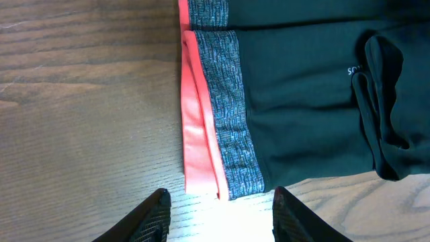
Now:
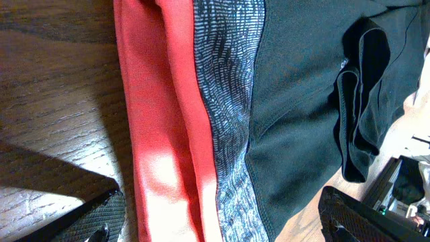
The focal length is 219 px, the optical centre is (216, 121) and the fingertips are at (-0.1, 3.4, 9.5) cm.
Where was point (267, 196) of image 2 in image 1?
[267, 153]
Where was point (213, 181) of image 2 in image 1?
[211, 114]
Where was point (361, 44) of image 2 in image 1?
[370, 51]
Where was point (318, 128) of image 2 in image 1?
[332, 120]
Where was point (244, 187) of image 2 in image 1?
[242, 135]
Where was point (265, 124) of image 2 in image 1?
[264, 105]
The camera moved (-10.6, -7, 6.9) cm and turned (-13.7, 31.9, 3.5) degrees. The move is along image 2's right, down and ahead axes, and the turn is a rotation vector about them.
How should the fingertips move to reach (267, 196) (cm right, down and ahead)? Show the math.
In image 1: (267, 153)
Lens distortion: small
Without the rotation = (267, 153) rotated by (13.7, -31.9, -3.5) degrees = (141, 100)
Shift in x = 141 - 267 = -126 px
Pixels from centre = 141 - 216 = -75 px
Depth = (focal length × move right - pixels from centre × move ahead) / shift = (219 × (-10.6) - (-75) × 6.9) / (-126) = (-2321.4 - (-517.5)) / (-126) = -1803.9 / (-126) = 14.3 cm
Right of the camera = (x - centre x) × depth / focal length = (267 - 216) × 14.3 / 219 = 3.3 cm
Down from the camera = (y - centre y) × depth / focal length = (196 - 121) × 14.3 / 219 = 4.9 cm
Offset = (right, down, depth) - fingertips = (3.3, 4.9, 14.3) - (-0.1, 3.4, 9.5) = (3.4, 1.5, 4.8) cm
Is that point where the fingertips would close? no
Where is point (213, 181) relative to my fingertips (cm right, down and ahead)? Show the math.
In image 1: (211, 114)
Lens distortion: small
Without the rotation = (211, 114) rotated by (13.7, -31.9, -3.5) degrees = (66, 57)
Shift in x = 66 - 213 = -147 px
Pixels from centre = 66 - 216 = -150 px
Depth = (focal length × move right - pixels from centre × move ahead) / shift = (219 × (-10.6) - (-150) × 6.9) / (-147) = (-2321.4 - (-1035)) / (-147) = -1286.4 / (-147) = 8.8 cm
Right of the camera = (x - centre x) × depth / focal length = (213 - 216) × 8.8 / 219 = -0.1 cm
Down from the camera = (y - centre y) × depth / focal length = (181 - 121) × 8.8 / 219 = 2.4 cm
Offset = (right, down, depth) - fingertips = (-0.1, 2.4, 8.8) - (-0.1, 3.4, 9.5) = (0.0, -1.0, -0.7) cm
Is that point where the fingertips would close? maybe
